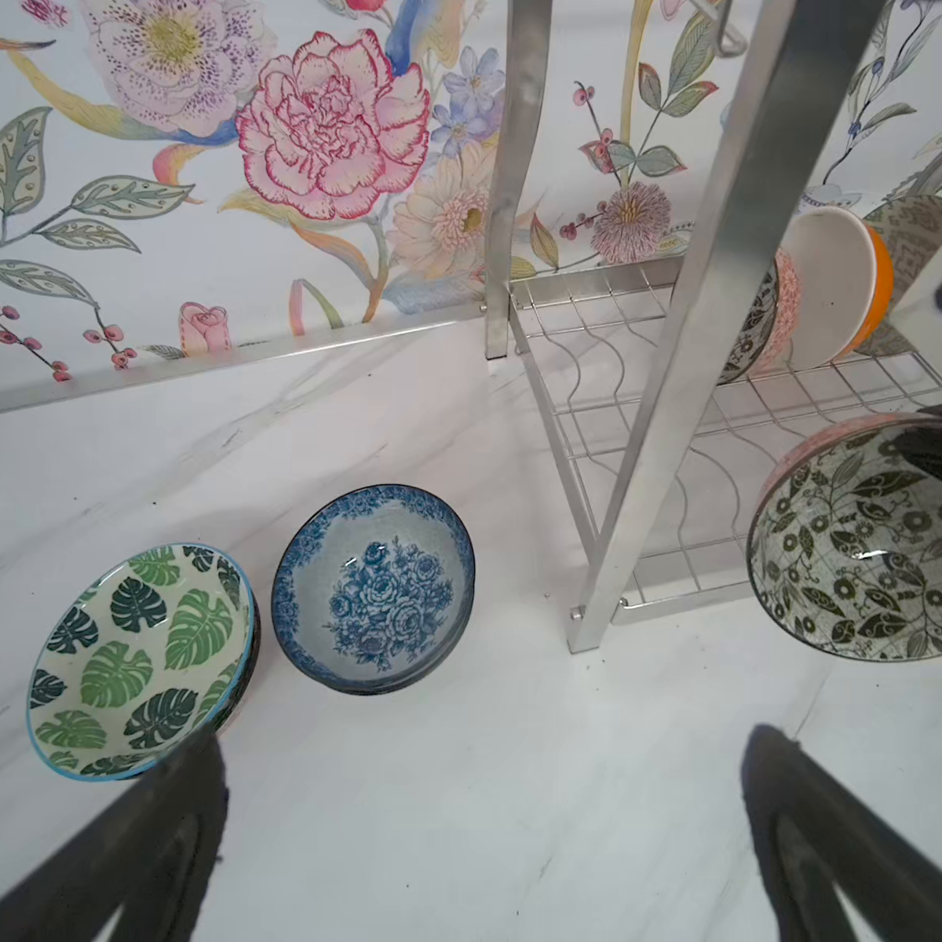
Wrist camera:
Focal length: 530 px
Between the green-leaf bowl at (140, 660) and the blue floral bowl at (374, 589), which lies closer to the gripper fingers?
The blue floral bowl
